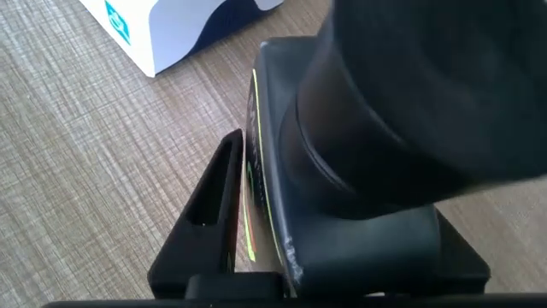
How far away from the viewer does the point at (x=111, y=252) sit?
133 millimeters

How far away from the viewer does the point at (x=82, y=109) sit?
148 millimeters

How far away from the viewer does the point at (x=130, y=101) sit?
155 millimeters

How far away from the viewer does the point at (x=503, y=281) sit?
186 millimeters

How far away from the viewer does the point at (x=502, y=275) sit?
187 millimeters

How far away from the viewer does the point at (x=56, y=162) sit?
138 millimeters

